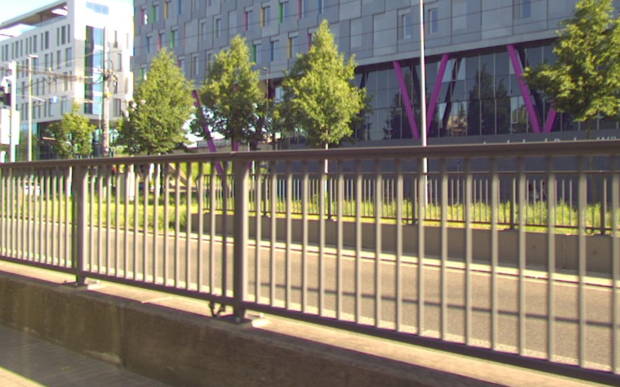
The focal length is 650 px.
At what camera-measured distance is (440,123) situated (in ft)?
181

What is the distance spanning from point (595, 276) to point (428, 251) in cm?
315

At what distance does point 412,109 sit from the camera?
5691cm

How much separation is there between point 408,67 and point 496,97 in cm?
903

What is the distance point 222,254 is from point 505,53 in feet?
141

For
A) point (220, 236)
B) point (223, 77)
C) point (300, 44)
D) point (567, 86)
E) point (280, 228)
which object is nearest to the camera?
point (280, 228)

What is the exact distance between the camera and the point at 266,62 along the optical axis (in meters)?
66.9

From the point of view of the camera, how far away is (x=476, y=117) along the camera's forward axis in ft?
172

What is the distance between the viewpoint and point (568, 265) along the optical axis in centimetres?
1029

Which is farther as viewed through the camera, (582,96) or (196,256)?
(582,96)

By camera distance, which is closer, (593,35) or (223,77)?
(593,35)

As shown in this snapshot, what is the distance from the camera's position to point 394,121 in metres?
58.6

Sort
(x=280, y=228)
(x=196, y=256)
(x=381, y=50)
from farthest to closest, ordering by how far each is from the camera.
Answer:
(x=381, y=50) > (x=280, y=228) > (x=196, y=256)

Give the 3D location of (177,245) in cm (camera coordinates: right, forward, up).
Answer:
(-294, 1450, -111)

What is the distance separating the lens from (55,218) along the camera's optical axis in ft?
17.9

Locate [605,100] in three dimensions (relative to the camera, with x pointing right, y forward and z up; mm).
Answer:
(15503, 33225, 4752)

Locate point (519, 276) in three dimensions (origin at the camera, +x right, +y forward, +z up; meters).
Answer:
(3.19, 9.77, -1.22)

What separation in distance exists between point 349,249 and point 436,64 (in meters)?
44.6

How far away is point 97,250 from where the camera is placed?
540 inches

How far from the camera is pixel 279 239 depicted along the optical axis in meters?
14.8

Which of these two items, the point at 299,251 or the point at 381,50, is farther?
the point at 381,50

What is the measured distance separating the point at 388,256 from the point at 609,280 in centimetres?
397

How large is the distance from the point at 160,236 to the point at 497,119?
132 feet
